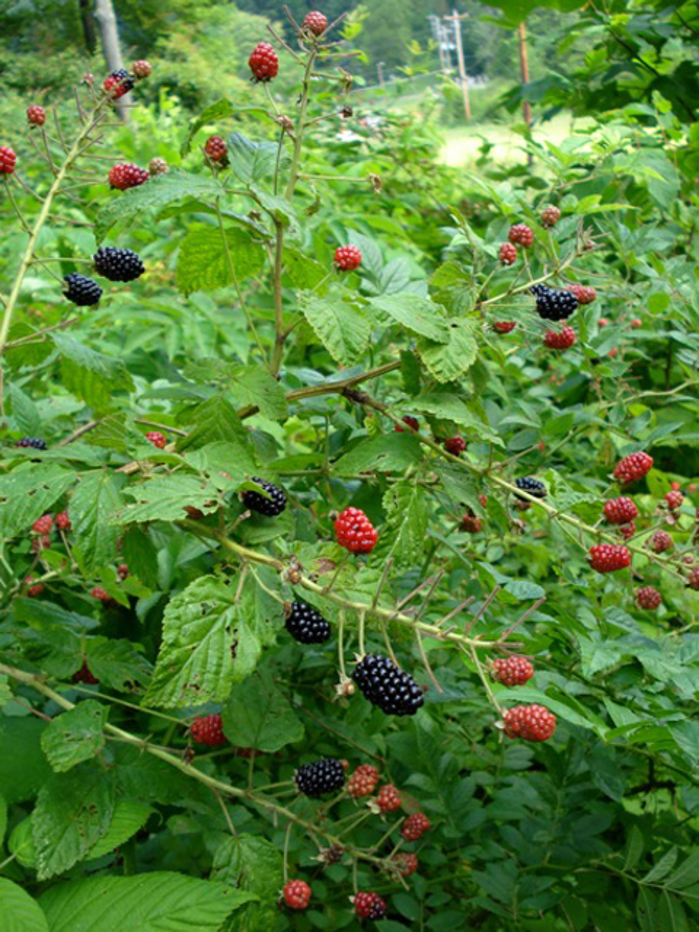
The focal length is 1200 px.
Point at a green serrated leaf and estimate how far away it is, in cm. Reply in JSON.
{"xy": [155, 198], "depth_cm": 45.1}
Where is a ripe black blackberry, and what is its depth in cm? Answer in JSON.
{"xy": [388, 685], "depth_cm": 40.6}
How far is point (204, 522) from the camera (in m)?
0.480
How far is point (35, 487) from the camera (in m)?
0.444
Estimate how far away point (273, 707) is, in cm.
53.1
